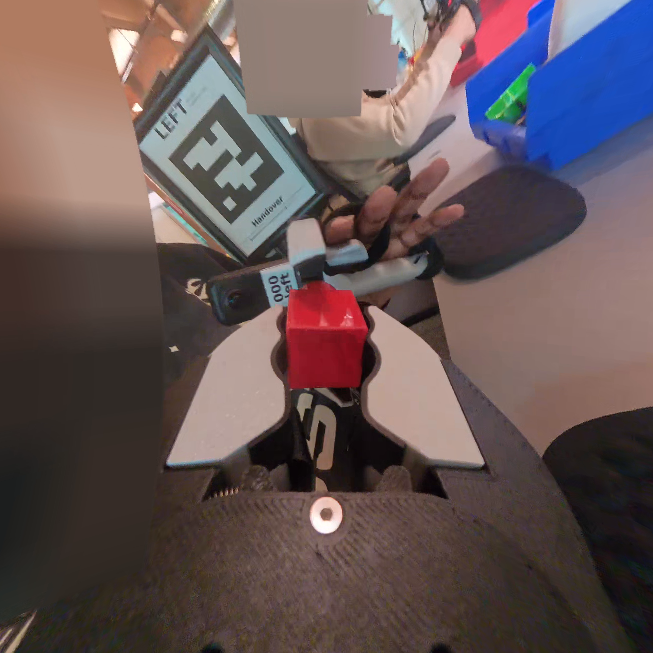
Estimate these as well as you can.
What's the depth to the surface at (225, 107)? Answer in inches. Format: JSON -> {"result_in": 18.6}
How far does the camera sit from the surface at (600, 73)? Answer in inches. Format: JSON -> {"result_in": 9.5}
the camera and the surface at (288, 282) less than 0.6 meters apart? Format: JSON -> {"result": true}
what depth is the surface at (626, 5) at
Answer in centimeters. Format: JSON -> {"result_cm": 21.2}
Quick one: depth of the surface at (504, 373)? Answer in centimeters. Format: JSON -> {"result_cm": 19.2}
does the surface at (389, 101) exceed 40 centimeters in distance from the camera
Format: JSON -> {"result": true}
